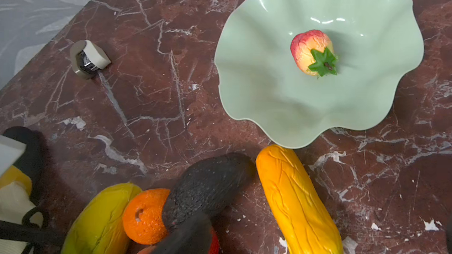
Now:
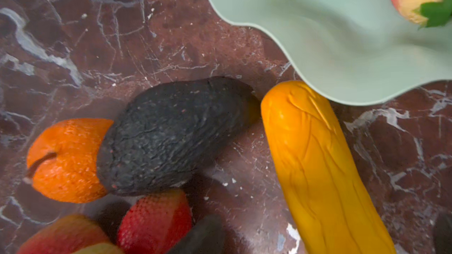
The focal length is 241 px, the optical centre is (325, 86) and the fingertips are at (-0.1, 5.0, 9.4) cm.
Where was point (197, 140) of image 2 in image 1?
[220, 189]
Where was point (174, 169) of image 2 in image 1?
[207, 208]
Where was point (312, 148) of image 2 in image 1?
[283, 178]
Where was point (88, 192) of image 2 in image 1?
[158, 233]
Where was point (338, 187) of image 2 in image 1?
[299, 198]
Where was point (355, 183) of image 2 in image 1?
[310, 196]
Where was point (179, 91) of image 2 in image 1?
[210, 162]
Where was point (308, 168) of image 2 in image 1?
[281, 189]
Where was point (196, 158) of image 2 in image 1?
[219, 200]
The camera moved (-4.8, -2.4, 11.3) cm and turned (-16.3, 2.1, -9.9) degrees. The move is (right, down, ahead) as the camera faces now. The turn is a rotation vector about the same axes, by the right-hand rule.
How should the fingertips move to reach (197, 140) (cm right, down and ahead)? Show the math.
In image 1: (220, 189)
Lens distortion: small, but non-square pixels can throw off triangulation
Depth ~ 12.9 cm
Right of the camera ~ -6.9 cm
Down from the camera ~ 2.7 cm
From the fingertips = (right, down, depth) - fingertips = (-6.9, 2.7, 12.9) - (-0.1, 5.0, 9.4) = (-6.8, -2.3, 3.5) cm
Would closing now pinch that exact spot? no
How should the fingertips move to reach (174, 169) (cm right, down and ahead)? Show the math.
In image 1: (207, 208)
Lens distortion: small, but non-square pixels can throw off triangulation
Depth ~ 12.7 cm
Right of the camera ~ -8.0 cm
Down from the camera ~ 4.1 cm
From the fingertips = (right, down, depth) - fingertips = (-8.0, 4.1, 12.7) - (-0.1, 5.0, 9.4) = (-7.9, -0.9, 3.3) cm
Would closing now pinch that exact spot? no
